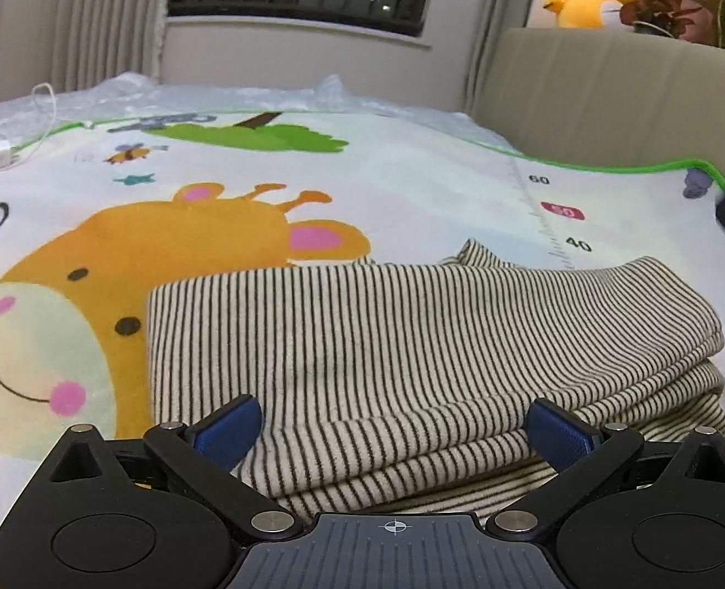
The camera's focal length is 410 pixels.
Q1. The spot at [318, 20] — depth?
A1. 167.8 centimetres

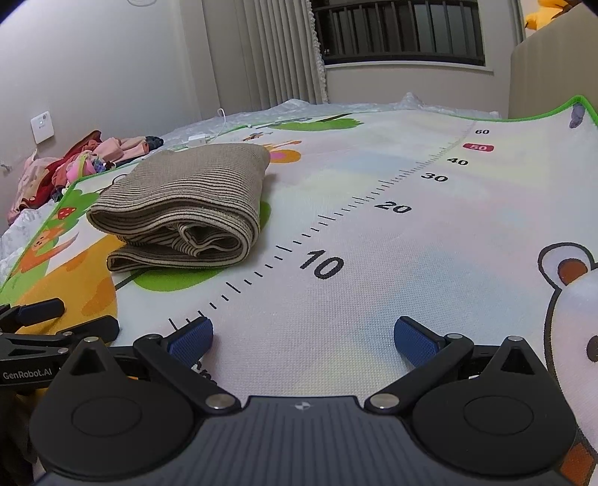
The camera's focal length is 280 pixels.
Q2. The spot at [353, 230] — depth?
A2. 22.3 centimetres

